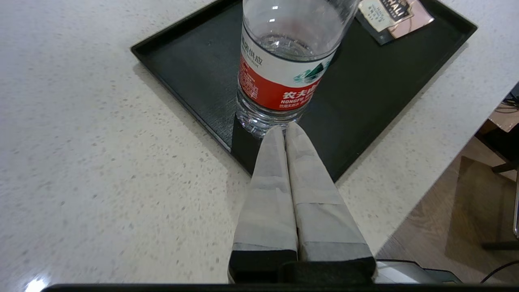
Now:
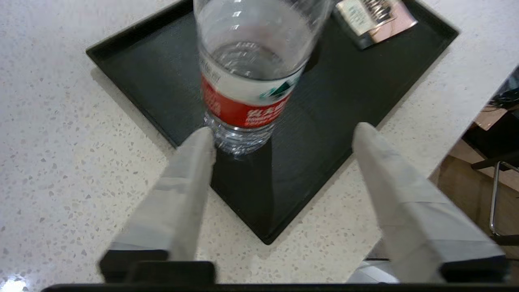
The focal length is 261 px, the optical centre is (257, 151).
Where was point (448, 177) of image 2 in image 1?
[467, 179]
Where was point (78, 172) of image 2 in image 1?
[124, 155]
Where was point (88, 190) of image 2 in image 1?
[133, 171]
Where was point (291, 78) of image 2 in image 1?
[325, 61]
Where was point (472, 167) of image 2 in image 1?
[493, 171]
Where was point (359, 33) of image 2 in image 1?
[379, 29]
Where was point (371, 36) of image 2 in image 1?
[390, 32]
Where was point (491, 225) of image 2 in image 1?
[515, 230]
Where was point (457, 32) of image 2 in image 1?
[475, 27]
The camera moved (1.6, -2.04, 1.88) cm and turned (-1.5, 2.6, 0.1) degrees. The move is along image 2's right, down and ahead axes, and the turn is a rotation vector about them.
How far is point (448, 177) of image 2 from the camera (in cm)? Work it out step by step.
Match in image 1: (467, 179)
Lens distortion: too large to triangulate
Depth ≈ 107.0 cm
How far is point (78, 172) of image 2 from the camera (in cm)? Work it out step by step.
Match in image 1: (124, 155)
Lens distortion: small
With the camera's turn undone = (124, 155) rotated by (1.5, -2.6, -0.1) degrees = (109, 148)
Parallax in x = 109 - 78 = 31 px
Pixels from centre = 109 - 257 = -148 px
Depth = (focal length * move right - pixels from centre * move ahead) / parallax = (261 * 1.6 - (-148) * 1.88) / 31 = (417.6 - (-278.24)) / 31 = 695.84 / 31 = 22.4 cm
